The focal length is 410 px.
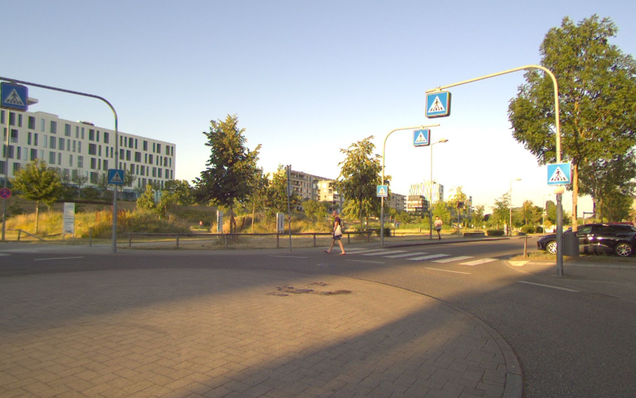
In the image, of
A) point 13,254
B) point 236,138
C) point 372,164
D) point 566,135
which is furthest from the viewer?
point 372,164

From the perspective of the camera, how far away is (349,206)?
38.0 metres

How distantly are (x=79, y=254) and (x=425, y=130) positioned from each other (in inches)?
657

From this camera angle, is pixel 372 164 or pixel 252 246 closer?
pixel 252 246

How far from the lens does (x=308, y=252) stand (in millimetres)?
15688

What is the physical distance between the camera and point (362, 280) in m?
9.10

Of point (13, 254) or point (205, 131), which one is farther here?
point (205, 131)

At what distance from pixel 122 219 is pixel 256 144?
13.9 meters

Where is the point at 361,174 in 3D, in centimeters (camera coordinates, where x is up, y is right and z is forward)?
(159, 287, 2796)

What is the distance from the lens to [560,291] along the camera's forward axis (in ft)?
28.7

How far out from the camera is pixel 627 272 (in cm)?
1196

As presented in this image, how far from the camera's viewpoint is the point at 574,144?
54.4ft

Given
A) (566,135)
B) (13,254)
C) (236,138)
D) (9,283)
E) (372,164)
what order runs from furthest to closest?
(372,164)
(236,138)
(566,135)
(13,254)
(9,283)

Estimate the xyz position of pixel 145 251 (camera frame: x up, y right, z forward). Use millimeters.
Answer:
(-1895, -6538, 15018)

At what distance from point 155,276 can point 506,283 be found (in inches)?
318

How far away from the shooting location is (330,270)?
1075 cm

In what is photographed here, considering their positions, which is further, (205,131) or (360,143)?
(360,143)

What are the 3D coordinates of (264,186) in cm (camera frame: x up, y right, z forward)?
(112, -525, 3961)

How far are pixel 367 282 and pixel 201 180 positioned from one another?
14361mm

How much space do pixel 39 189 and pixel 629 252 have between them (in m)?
33.5

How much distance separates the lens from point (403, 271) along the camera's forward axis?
35.9 feet

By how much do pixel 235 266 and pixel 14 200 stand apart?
7149 centimetres

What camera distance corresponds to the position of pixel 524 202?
8119 cm
